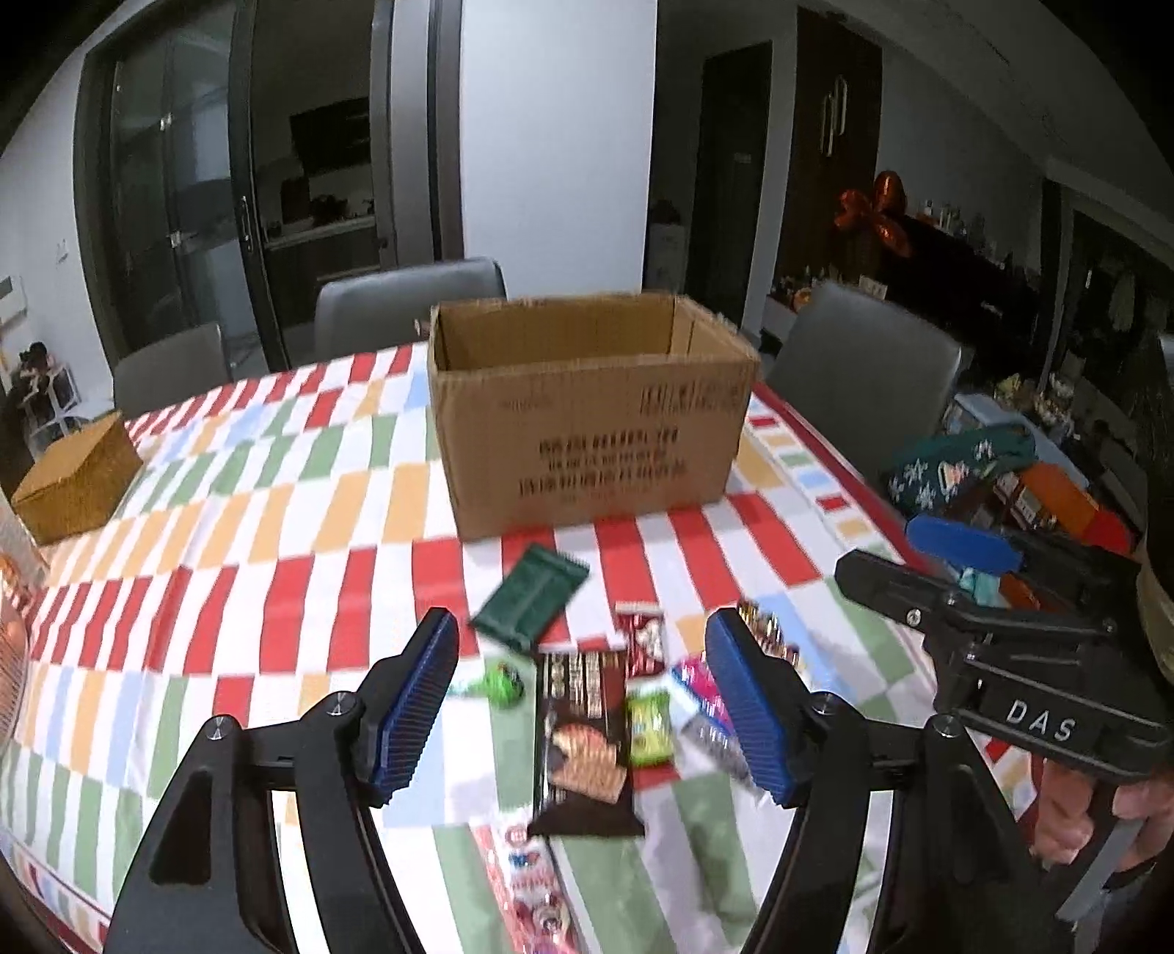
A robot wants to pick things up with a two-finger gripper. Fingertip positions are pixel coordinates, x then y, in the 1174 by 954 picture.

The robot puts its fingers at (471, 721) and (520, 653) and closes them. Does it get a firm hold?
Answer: Yes

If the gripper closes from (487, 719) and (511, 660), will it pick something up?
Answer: Yes

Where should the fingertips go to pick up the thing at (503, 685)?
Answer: [[477, 715], [508, 659]]

